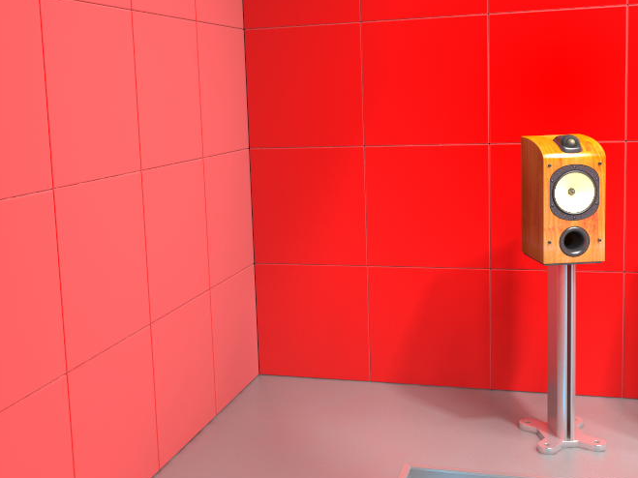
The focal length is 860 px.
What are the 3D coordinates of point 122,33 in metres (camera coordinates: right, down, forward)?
(-0.60, -0.62, 2.56)

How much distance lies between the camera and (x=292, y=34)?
11.5ft

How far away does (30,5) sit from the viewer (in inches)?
82.8

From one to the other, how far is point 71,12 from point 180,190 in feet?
2.79

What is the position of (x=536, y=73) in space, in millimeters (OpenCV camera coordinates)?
(830, -634, 3283)

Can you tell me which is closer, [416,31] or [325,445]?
[325,445]

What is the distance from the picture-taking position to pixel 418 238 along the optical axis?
3.52m

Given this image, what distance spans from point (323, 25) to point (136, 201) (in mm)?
1248

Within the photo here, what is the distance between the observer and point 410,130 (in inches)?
136

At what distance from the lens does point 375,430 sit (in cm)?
316

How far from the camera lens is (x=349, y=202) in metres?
3.56

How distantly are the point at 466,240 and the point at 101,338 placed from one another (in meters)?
1.60

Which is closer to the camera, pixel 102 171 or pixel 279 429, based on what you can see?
pixel 102 171

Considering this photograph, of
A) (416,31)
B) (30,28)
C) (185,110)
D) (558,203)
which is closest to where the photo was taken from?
(30,28)

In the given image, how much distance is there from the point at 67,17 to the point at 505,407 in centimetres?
215

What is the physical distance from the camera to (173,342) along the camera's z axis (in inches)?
116

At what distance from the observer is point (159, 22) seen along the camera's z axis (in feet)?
9.17

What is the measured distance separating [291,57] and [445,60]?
63 cm

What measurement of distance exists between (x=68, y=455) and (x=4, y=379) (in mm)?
381

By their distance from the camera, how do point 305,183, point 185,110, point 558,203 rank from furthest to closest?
point 305,183, point 185,110, point 558,203

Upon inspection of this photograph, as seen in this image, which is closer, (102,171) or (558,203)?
(102,171)

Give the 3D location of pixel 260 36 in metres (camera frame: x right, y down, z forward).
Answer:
(-0.24, -0.85, 3.54)

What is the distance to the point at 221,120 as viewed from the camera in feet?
10.9
